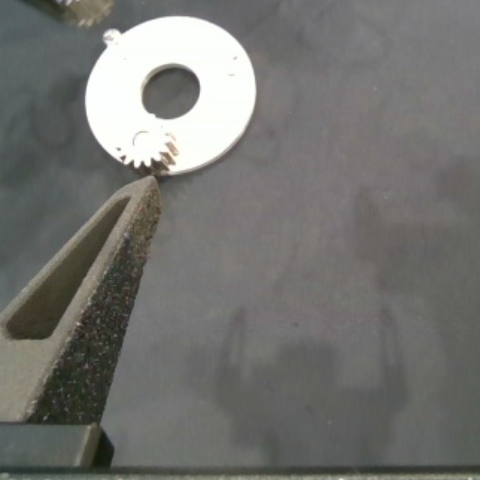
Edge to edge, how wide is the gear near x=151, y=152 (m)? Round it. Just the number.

0.04

